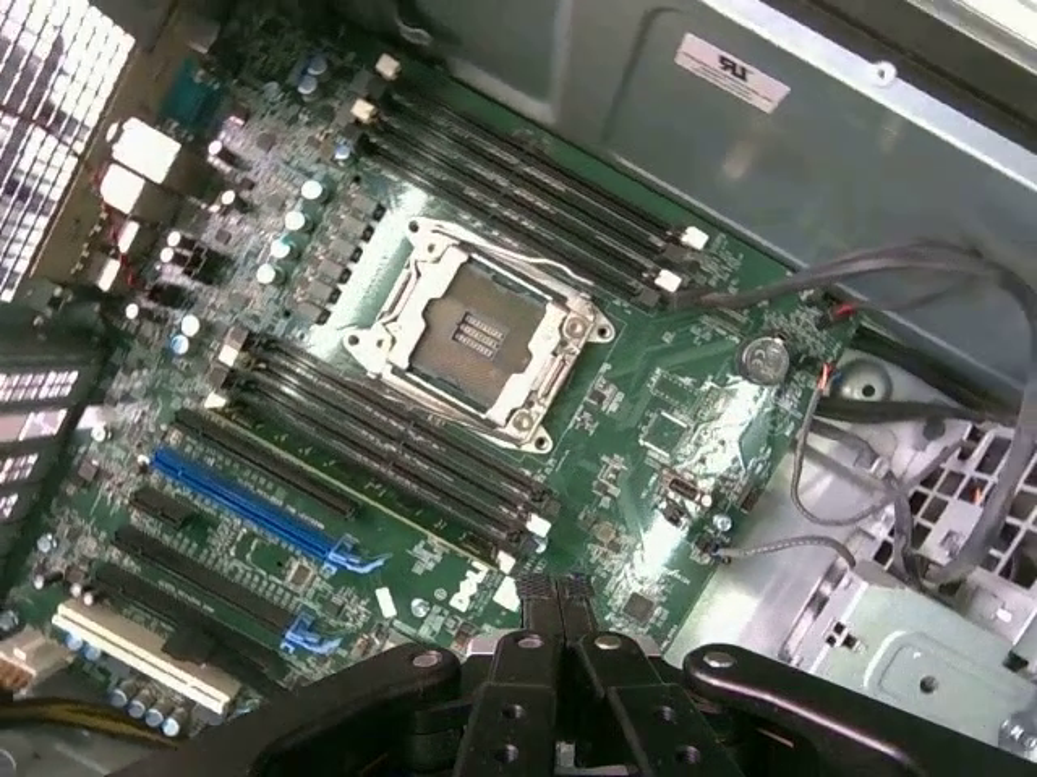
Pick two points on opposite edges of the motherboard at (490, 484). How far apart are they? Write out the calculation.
Actual size: about 28.4 cm
Opposite edges: (120, 314), (704, 583)
Size in the image = sqrt((704 - 120)^2 + (583 - 314)^2) = 643 px
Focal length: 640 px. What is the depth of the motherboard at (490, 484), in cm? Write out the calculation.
Distance = focal length * actual size / size in the image = 640 * 28.4 / 643 = 28.3 cm
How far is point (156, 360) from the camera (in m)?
0.288
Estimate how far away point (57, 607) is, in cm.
29.6
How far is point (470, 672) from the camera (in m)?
0.103
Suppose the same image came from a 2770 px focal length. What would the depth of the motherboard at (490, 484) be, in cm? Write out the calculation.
Distance = focal length * actual size / size in the image = 2770 * 28.4 / 643 = 122.3 cm
